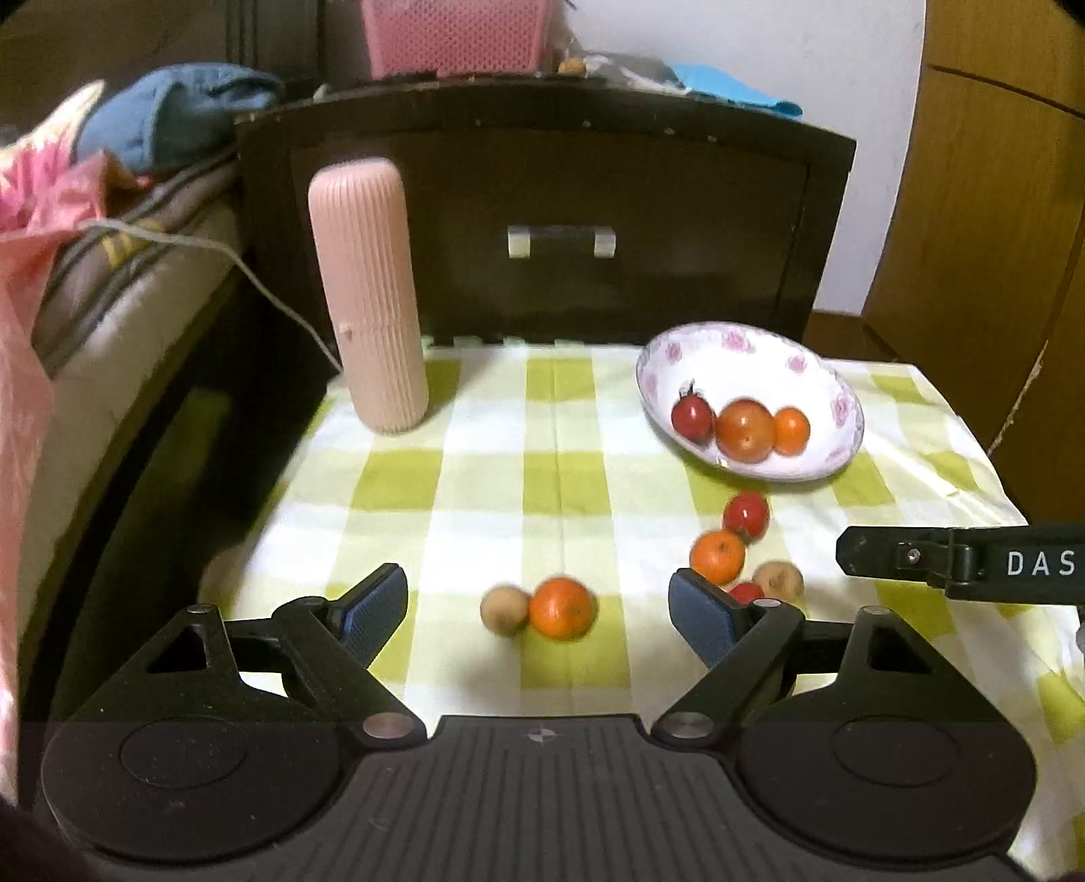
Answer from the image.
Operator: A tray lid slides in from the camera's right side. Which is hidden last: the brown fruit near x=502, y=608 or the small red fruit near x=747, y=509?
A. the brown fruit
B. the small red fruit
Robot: A
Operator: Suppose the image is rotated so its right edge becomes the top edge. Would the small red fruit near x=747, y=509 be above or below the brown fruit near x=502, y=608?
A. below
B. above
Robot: B
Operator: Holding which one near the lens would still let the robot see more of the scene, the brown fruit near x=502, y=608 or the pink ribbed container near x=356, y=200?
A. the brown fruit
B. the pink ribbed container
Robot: A
